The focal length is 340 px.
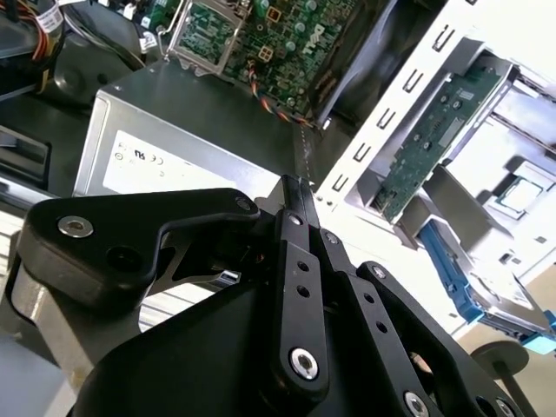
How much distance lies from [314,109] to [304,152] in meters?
0.062

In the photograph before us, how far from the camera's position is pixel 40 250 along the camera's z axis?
65 millimetres

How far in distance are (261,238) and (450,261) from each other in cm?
27.7

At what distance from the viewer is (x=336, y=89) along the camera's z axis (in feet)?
0.626

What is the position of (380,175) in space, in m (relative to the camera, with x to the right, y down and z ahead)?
(0.112, -0.036, 0.374)

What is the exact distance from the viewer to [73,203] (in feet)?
0.252

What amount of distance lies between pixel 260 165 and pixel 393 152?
20.2cm

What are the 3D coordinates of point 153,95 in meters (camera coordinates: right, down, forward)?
(-0.080, -0.072, 0.221)

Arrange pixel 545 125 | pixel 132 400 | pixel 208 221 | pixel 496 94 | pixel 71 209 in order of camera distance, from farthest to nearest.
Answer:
pixel 545 125, pixel 496 94, pixel 208 221, pixel 71 209, pixel 132 400

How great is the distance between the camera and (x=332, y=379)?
0.071m

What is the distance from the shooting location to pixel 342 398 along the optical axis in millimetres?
67

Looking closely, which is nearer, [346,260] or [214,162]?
[346,260]

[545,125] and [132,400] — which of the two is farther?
[545,125]

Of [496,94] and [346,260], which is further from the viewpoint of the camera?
[496,94]

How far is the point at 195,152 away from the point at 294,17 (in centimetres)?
16.7

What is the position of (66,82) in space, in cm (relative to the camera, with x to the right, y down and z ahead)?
(-20.5, -12.2, 33.0)

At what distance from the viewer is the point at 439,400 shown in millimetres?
83

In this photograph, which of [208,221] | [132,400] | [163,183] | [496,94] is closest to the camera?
[132,400]

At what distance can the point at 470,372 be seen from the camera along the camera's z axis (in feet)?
0.276

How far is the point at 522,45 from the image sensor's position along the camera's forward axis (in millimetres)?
315

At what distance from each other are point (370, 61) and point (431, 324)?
5.48 inches

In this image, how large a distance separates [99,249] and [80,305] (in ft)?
0.037

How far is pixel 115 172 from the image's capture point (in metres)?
0.218
